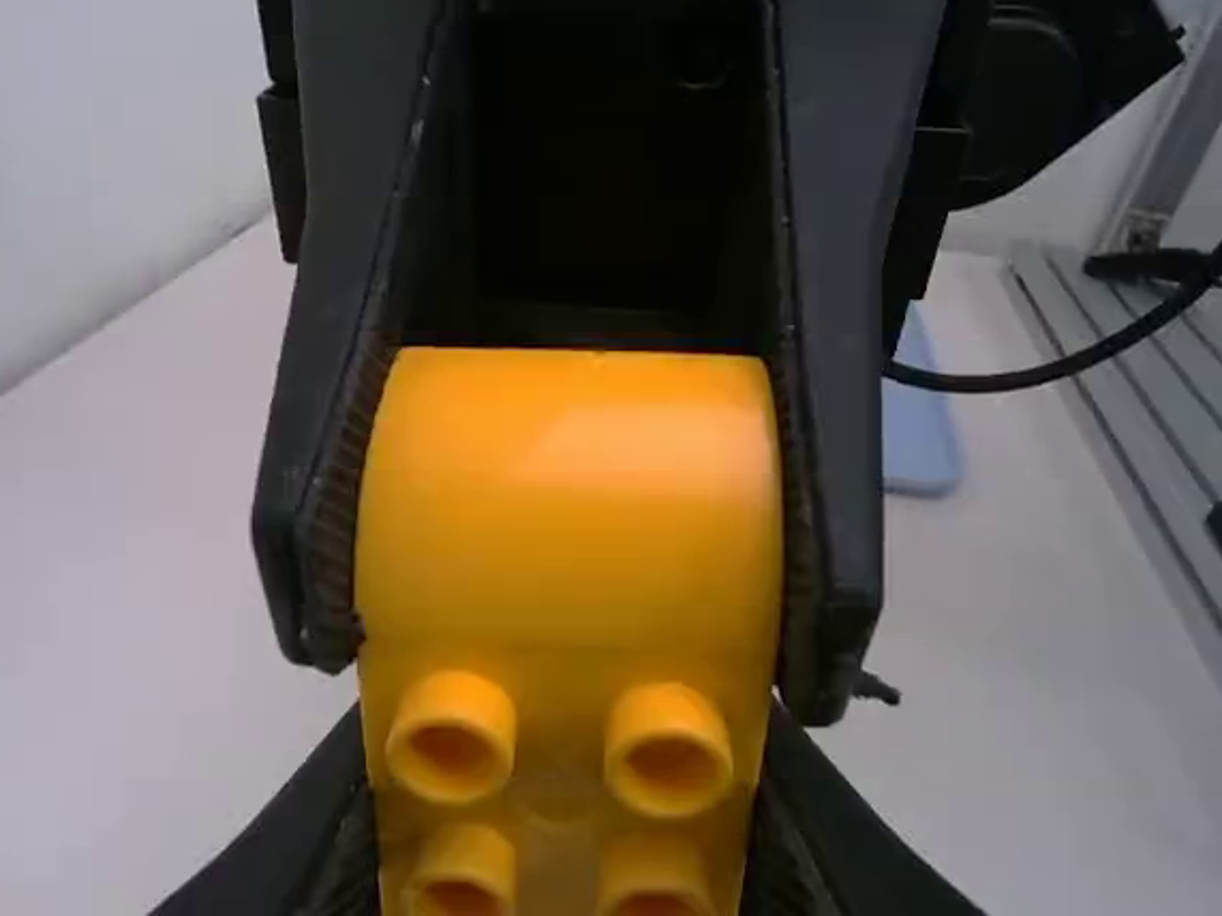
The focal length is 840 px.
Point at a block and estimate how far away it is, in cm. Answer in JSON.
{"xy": [568, 478], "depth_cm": 6.4}
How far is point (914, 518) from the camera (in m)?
0.484
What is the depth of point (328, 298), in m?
0.067
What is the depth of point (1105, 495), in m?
0.519
